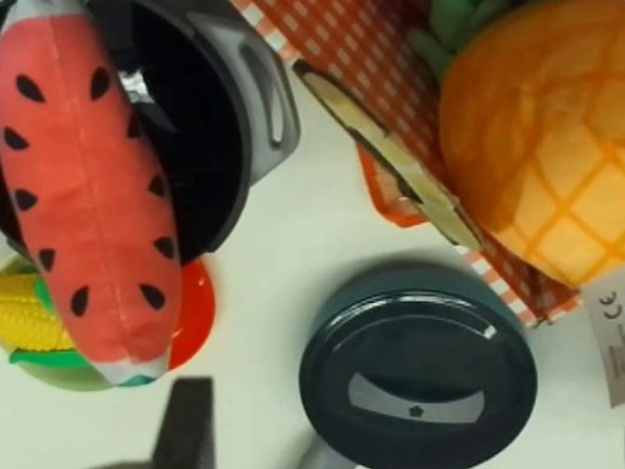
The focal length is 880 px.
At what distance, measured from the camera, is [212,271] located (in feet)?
1.427

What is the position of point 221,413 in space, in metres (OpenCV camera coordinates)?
(-0.050, 0.098, 0.477)

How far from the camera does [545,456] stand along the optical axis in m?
0.480

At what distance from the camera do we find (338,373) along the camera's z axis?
422 millimetres

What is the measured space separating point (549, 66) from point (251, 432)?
28.7 cm

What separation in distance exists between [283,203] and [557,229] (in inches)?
6.83

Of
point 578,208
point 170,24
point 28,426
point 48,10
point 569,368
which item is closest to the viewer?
point 578,208

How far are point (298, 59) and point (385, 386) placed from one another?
19.3cm

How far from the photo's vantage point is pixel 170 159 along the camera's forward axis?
0.332 metres

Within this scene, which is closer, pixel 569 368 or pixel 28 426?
pixel 569 368

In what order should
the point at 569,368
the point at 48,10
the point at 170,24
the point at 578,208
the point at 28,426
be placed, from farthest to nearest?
the point at 28,426
the point at 569,368
the point at 170,24
the point at 48,10
the point at 578,208

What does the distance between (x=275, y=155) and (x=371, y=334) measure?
12.5 centimetres

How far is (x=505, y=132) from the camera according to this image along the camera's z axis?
27.3cm

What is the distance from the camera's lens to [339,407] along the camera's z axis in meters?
0.431

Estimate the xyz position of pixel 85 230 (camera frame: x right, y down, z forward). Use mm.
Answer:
(-78, -1, 300)

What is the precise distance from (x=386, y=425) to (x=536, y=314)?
139 mm

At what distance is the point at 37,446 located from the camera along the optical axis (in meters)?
0.500

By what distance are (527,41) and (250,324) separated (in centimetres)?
22.3

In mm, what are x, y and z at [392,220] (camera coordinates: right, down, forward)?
(35, -6, 397)

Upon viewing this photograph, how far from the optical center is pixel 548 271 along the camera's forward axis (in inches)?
11.00

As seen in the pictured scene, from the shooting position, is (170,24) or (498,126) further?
(170,24)

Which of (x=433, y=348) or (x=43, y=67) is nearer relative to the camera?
(x=43, y=67)

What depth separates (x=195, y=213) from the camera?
1.089 feet
